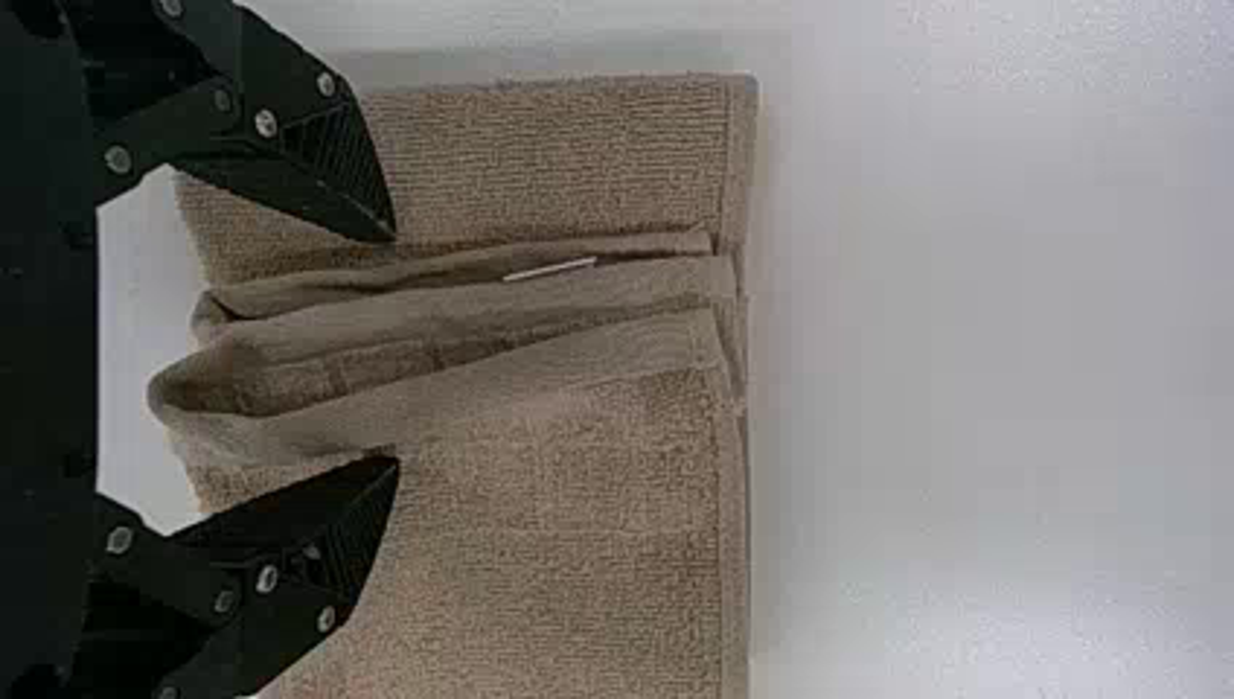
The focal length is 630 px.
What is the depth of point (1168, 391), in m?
0.212
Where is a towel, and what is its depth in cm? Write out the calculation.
Location: (545, 385)
Opposite edges: (152, 387), (743, 387)
Size in the image = 743 - 152 = 591 px
True size: about 17.4 cm
Depth = focal length * true size / size in the image = 630 * 17.4 / 591 = 18.5 cm
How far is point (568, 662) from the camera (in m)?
0.210
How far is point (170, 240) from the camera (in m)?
0.221
